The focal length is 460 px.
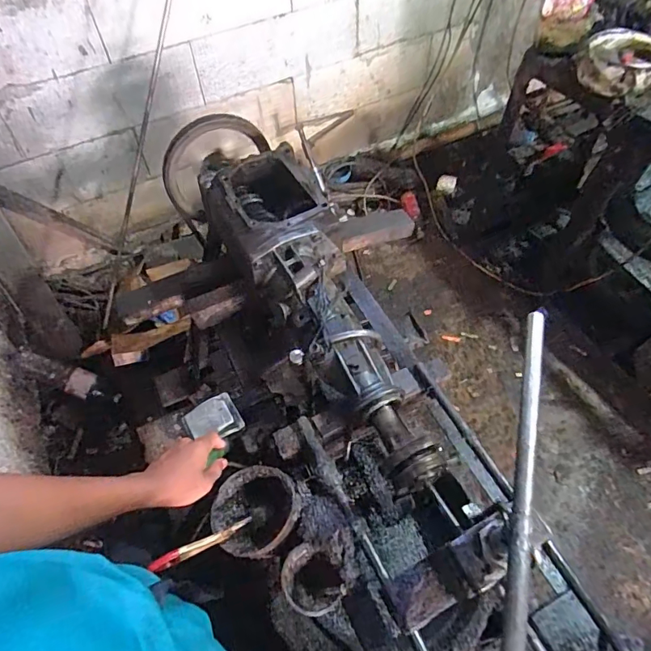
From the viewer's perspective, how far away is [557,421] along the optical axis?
1.427 meters

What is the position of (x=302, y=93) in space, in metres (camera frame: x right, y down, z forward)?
(-0.090, -0.853, 1.721)

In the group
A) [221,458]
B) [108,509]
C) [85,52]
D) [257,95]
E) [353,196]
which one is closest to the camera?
[108,509]

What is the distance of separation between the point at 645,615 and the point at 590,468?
0.365 metres

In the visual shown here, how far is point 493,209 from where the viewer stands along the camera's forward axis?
1.829 meters

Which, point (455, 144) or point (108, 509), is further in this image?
point (455, 144)

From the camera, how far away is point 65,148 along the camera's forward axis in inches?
58.77

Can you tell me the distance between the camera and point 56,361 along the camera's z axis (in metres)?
1.439

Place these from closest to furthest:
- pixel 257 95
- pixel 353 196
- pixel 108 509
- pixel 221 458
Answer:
pixel 108 509 → pixel 221 458 → pixel 257 95 → pixel 353 196

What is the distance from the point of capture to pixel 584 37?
120.6 cm

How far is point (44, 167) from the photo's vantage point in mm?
1502

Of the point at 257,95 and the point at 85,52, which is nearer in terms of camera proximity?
the point at 85,52

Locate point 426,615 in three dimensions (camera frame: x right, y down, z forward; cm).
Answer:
(11.6, 33.5, 52.2)

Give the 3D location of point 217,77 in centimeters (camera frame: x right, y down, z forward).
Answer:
(-36.7, -83.2, 156.0)

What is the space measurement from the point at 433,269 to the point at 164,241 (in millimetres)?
1079

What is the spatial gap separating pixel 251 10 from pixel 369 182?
2.458 feet

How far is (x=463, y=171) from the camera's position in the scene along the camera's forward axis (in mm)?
1918

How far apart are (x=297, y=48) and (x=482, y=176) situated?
0.844 meters

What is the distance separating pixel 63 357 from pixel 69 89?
831 millimetres

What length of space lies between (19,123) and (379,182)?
1.291 m

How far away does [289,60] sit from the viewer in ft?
5.294

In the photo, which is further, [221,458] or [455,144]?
[455,144]

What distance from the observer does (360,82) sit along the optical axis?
1.791 metres
